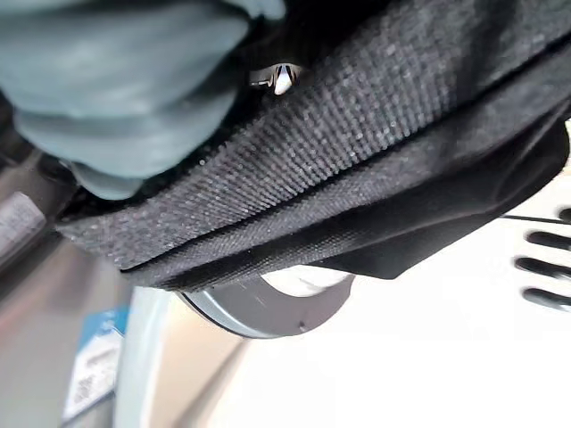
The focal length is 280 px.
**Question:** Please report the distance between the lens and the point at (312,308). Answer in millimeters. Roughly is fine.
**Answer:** Roughly 375 millimeters

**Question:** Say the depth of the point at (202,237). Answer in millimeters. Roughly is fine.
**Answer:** Roughly 72 millimeters

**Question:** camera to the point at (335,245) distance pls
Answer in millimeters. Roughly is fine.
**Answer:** Roughly 82 millimeters

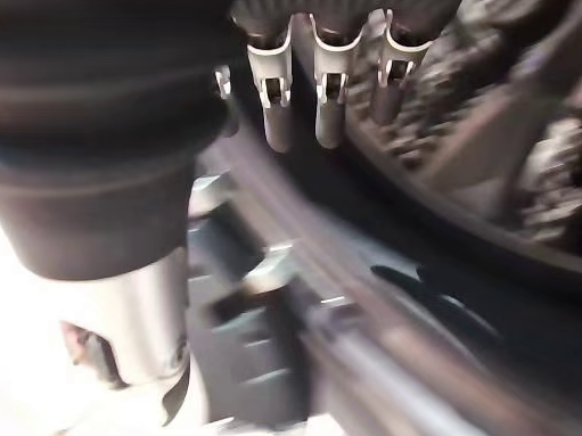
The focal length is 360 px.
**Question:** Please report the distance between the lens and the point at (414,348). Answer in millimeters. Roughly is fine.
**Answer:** Roughly 195 millimeters

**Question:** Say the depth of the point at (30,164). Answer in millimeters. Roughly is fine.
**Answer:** Roughly 55 millimeters

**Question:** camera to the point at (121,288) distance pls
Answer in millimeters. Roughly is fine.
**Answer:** Roughly 82 millimeters

